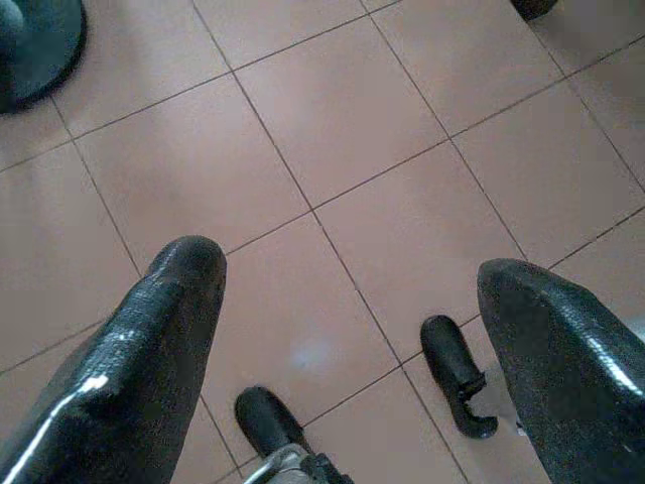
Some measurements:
Input: Find the depth of the surface at 549,88. Use centimeters.
Output: 81.5 centimetres.
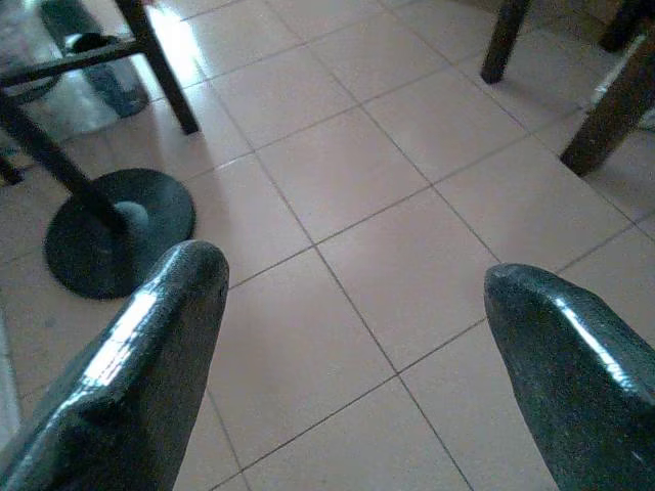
Input: Find the depth of the surface at 462,89. Use centimeters.
Output: 101.7 centimetres.
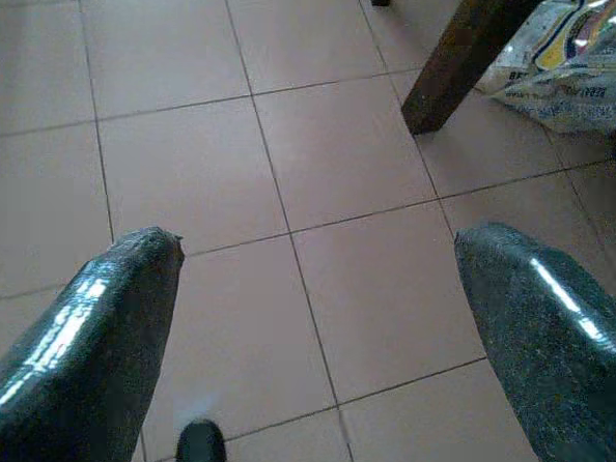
Input: Find the depth of the surface at 316,273. Use centimeters.
Output: 73.4 centimetres.
